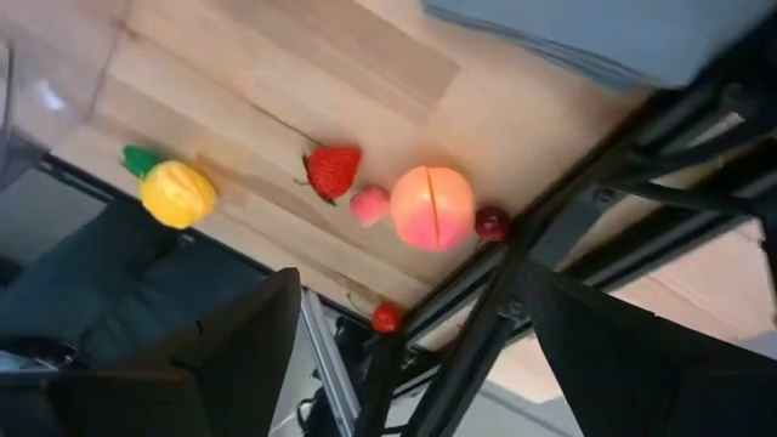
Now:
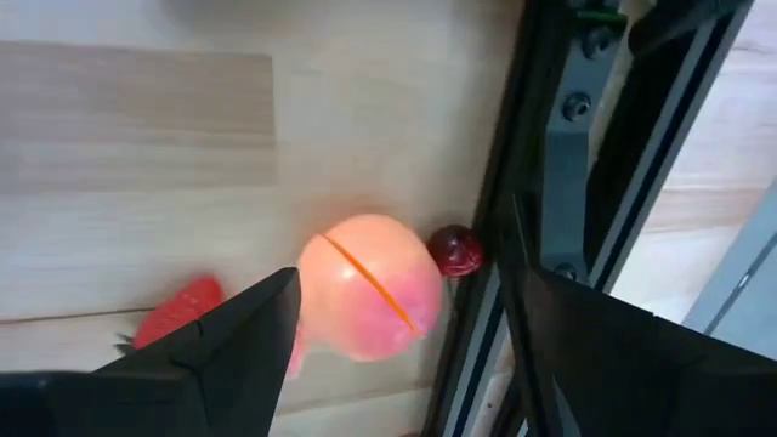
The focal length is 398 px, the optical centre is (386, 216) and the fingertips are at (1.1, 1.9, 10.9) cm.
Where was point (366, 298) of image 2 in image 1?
[425, 214]
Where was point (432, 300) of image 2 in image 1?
[459, 238]
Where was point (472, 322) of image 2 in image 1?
[477, 266]
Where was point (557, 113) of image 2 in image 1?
[590, 192]
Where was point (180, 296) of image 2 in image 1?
[340, 150]
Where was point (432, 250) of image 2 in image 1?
[478, 215]
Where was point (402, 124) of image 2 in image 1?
[508, 137]
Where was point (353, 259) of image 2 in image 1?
[432, 190]
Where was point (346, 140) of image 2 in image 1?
[472, 127]
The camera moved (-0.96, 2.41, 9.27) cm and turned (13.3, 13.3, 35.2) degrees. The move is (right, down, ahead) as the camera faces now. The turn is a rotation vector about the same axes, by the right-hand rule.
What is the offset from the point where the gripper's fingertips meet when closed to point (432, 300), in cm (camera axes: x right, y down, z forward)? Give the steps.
Same point in image 1: (459, 238)
Lens distortion: small
Without the rotation = (459, 238) rotated by (-13.3, -13.3, -35.2) degrees = (399, 307)
Disparity in x = 399 − 432 = -33 px
Pixels from centre = 399 − 386 = 13 px
Depth = (focal length × move right − pixels from centre × move ahead) / disparity = (398 × (-0.96) − 13 × 9.27) / (-33) = (-382.08 − 120.51) / (-33) = -502.59 / (-33) = 15.2 cm
Right of the camera = (x − centre x) × depth / focal length = (432 − 386) × 15.2 / 398 = 1.8 cm
Down from the camera = (y − centre y) × depth / focal length = (300 − 216) × 15.2 / 398 = 3.2 cm
From the fingertips = (right, down, depth) − fingertips = (1.8, 3.2, 15.2) − (1.1, 1.9, 10.9) = (0.7, 1.3, 4.3) cm
Between the fingers? no
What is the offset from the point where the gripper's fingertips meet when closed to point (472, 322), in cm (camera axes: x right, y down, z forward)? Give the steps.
Same point in image 1: (477, 266)
Lens distortion: small
Without the rotation = (477, 266) rotated by (-13.3, -13.3, -35.2) degrees = (430, 319)
Disparity in x = 430 − 472 = -42 px
Pixels from centre = 430 − 386 = 44 px
Depth = (focal length × move right − pixels from centre × move ahead) / disparity = (398 × (-0.96) − 44 × 9.27) / (-42) = (-382.08 − 407.88) / (-42) = -789.96 / (-42) = 18.8 cm
Right of the camera = (x − centre x) × depth / focal length = (472 − 386) × 18.8 / 398 = 4.1 cm
Down from the camera = (y − centre y) × depth / focal length = (322 − 216) × 18.8 / 398 = 5.0 cm
From the fingertips = (right, down, depth) − fingertips = (4.1, 5.0, 18.8) − (1.1, 1.9, 10.9) = (3.0, 3.1, 7.9) cm
Between the fingers? no
